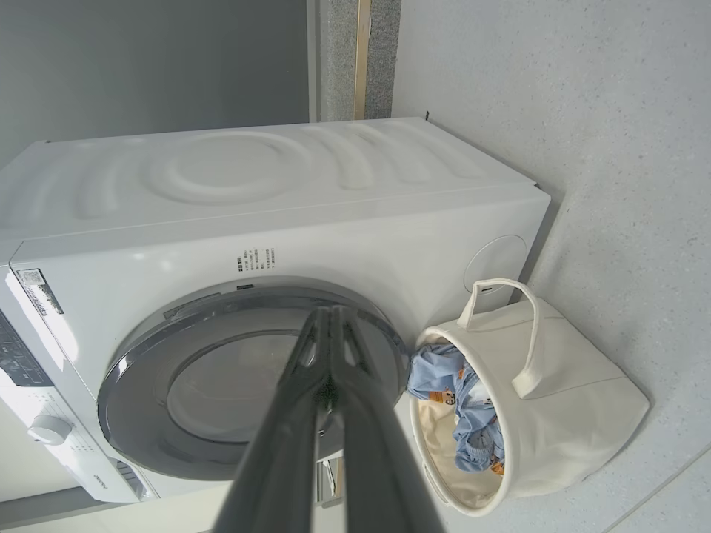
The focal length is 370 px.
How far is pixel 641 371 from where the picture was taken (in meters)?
0.363

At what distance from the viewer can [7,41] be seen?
58.4 centimetres

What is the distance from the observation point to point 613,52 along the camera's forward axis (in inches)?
13.68

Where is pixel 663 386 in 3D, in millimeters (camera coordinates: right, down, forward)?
(284, 111, 347)

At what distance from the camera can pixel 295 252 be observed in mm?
378

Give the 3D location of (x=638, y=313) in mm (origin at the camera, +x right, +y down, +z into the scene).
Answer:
(272, 45, 363)

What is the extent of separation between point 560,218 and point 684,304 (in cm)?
14.7

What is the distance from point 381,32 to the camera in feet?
2.218

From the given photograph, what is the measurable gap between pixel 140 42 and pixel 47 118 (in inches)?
9.44

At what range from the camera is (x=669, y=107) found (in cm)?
31.1

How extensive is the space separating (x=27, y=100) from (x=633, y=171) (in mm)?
963

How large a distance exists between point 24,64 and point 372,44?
0.654 meters

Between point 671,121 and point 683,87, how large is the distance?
0.026 meters

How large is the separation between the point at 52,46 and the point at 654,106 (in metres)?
0.911

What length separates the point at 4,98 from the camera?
24.48 inches

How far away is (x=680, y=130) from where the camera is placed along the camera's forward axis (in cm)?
30.6

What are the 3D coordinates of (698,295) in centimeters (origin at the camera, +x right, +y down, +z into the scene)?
(28.5, 2.4, 31.3)

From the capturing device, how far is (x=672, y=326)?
1.100 ft
